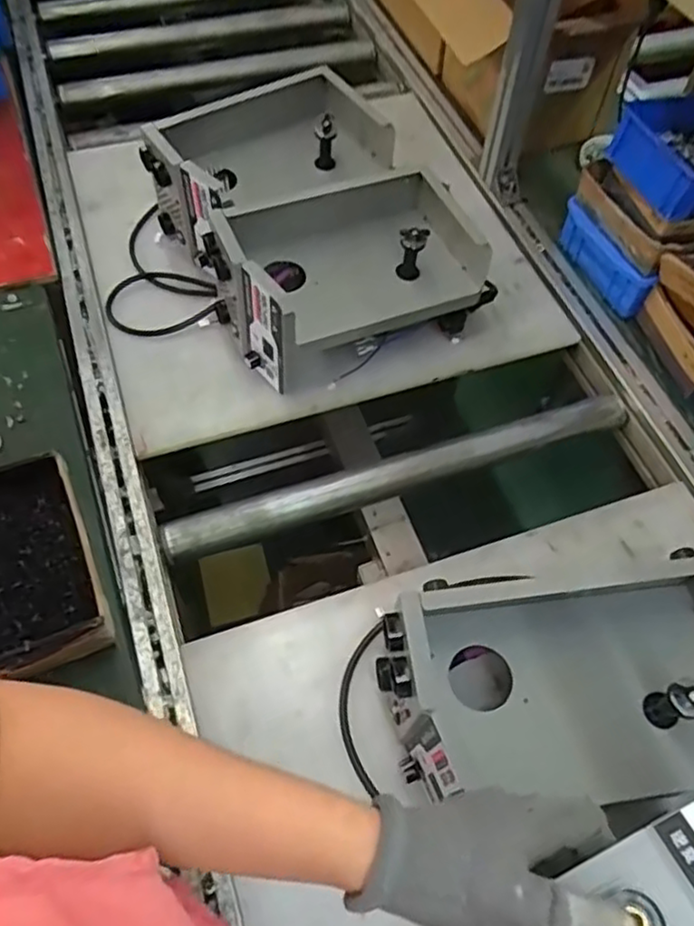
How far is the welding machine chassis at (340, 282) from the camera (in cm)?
81.6
